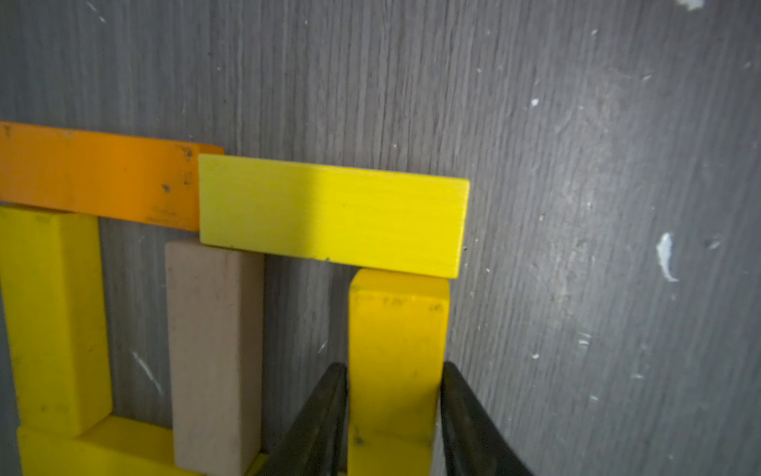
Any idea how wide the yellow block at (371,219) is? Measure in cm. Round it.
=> 3cm
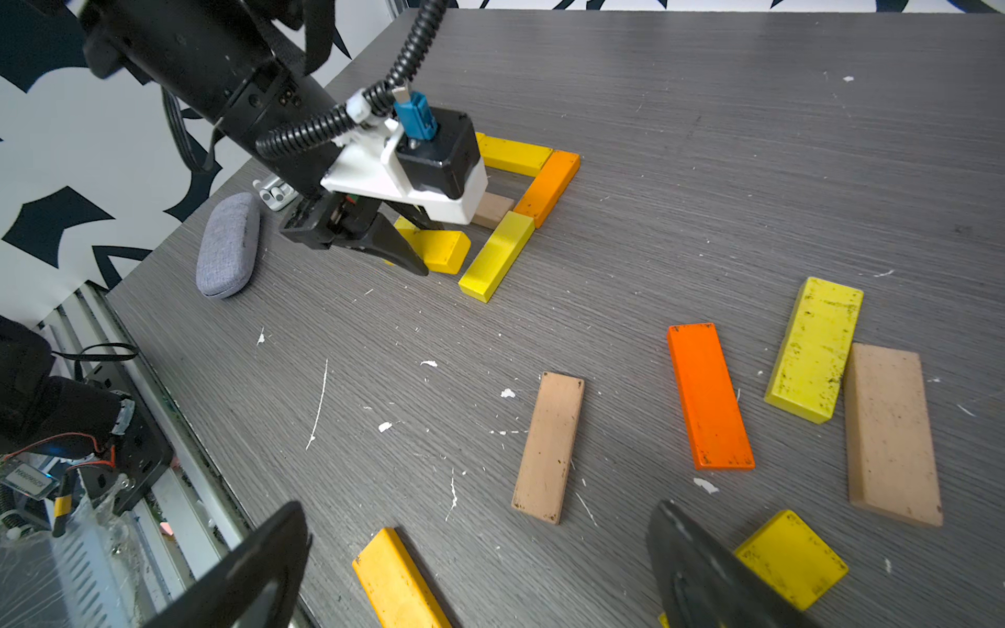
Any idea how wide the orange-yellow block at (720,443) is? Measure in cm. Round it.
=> 3cm
